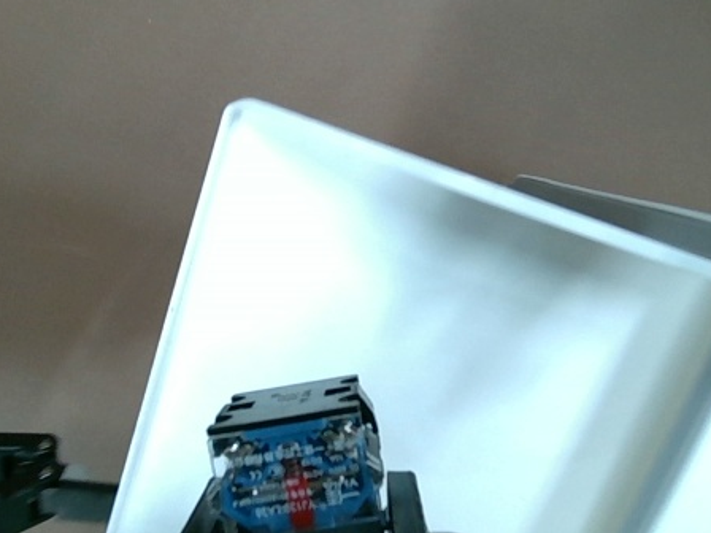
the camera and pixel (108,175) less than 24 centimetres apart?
No.
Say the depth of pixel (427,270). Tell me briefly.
Depth: 24.1 centimetres.
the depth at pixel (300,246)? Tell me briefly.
It's roughly 23.8 centimetres from the lens.
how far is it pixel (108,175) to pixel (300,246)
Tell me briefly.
That's roughly 25.8 centimetres.
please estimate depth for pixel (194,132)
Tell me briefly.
It's about 43.1 centimetres away.
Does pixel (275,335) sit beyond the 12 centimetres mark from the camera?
Yes.
